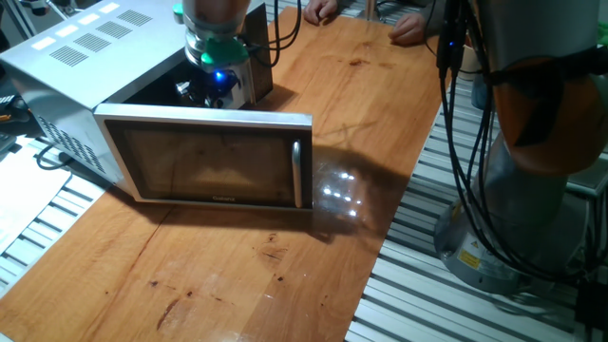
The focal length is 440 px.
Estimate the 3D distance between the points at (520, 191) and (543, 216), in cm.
4.7
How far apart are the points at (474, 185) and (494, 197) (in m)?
0.04
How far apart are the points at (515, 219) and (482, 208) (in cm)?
5.1
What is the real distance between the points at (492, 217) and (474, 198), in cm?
4.3
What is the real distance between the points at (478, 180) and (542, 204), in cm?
9.8
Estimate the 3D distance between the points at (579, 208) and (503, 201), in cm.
11.3
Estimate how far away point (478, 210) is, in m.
0.69
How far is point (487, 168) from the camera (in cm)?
68.5
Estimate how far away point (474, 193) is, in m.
0.70
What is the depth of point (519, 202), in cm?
64.5
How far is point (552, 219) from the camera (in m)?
0.64
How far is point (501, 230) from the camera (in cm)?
66.8
